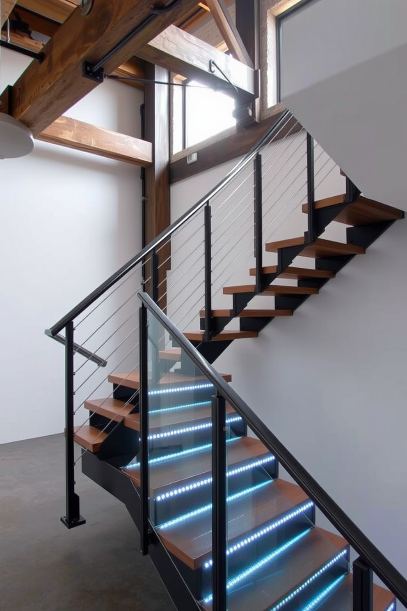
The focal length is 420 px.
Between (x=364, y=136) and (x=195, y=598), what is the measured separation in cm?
206

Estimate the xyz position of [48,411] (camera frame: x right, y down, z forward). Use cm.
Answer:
(-184, 126, 501)

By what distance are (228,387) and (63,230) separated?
4.16 meters

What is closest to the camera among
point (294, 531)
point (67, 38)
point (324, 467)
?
point (294, 531)

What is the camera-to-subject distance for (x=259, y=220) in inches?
114

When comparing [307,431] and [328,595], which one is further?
[307,431]

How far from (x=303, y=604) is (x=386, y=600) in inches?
26.3

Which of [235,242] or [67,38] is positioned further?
[235,242]

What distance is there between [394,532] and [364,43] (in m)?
2.96

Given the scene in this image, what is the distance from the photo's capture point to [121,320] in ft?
18.5

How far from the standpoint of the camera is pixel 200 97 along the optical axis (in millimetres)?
5566

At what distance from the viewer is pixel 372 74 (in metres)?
1.44

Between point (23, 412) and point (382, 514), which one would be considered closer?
point (382, 514)

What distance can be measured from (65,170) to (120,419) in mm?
3776

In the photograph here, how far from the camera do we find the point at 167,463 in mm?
2094

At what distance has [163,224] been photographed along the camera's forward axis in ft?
18.5

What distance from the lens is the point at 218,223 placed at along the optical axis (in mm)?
4613

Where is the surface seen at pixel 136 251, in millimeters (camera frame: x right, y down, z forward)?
(-930, -754, 5840)

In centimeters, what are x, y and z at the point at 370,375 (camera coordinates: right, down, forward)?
(123, 52, 310)

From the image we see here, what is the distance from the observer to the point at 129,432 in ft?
8.55

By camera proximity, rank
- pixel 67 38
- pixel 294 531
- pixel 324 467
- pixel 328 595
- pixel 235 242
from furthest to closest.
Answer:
pixel 235 242 > pixel 324 467 > pixel 67 38 > pixel 294 531 > pixel 328 595

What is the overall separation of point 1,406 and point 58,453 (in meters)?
0.88

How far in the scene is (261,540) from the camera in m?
1.74
